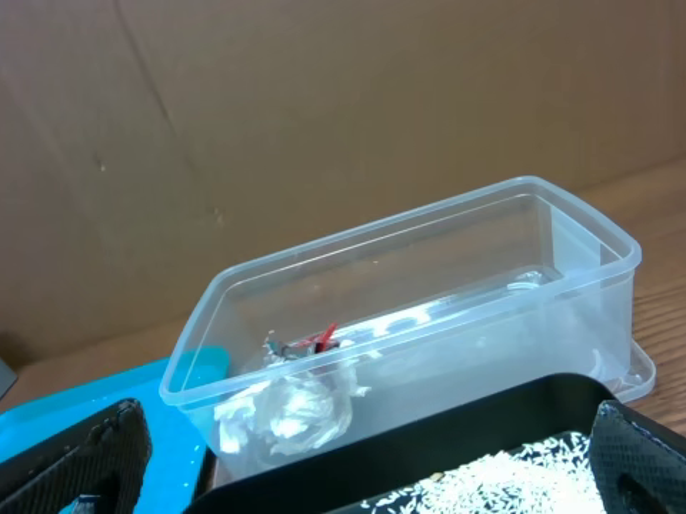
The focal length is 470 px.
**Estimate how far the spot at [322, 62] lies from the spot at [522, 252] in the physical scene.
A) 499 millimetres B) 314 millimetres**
B

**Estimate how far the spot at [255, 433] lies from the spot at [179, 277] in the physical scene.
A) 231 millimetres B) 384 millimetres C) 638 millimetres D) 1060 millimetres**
B

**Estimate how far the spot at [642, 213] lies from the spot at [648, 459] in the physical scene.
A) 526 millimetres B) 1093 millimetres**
A

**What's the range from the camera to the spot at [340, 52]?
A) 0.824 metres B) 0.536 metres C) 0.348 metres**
B

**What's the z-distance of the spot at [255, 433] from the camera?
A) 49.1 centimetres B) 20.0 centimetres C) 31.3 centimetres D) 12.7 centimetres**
C

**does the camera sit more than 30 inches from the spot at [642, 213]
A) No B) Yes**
A

